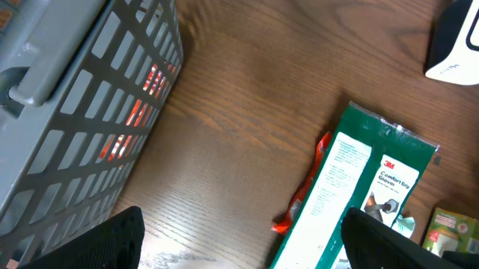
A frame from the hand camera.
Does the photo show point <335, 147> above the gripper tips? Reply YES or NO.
YES.

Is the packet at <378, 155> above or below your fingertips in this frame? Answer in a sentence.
In the frame, the packet at <378, 155> is above the fingertips.

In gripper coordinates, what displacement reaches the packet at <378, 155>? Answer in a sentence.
Move the gripper 187 millimetres right, 99 millimetres down and 213 millimetres forward.

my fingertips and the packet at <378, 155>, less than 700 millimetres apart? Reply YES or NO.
YES

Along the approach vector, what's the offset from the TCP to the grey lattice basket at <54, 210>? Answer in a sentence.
The remaining forward travel before the fingers are even with the grey lattice basket is 57 millimetres.

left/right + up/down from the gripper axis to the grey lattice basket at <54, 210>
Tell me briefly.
You'd move 131 millimetres left and 50 millimetres down.

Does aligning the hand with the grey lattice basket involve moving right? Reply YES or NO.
NO

